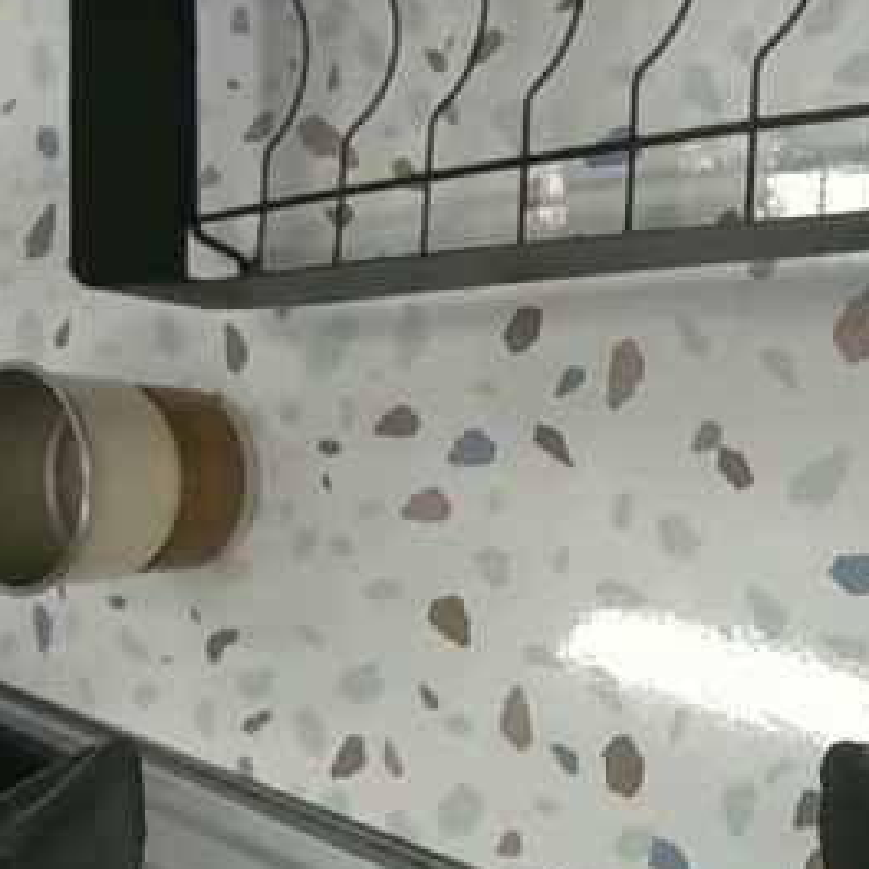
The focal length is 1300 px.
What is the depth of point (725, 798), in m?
0.383
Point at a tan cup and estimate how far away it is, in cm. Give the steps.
Position in the image: (87, 482)
Edges: (103, 380), (103, 580)
Size in pixels = 580 - 380 = 200 px
Physical size ~ 6.7 cm
Depth = focal length * physical size / size in pixels = 1300 * 6.7 / 200 = 43.5 cm
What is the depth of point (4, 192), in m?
0.550
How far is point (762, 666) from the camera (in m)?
0.373
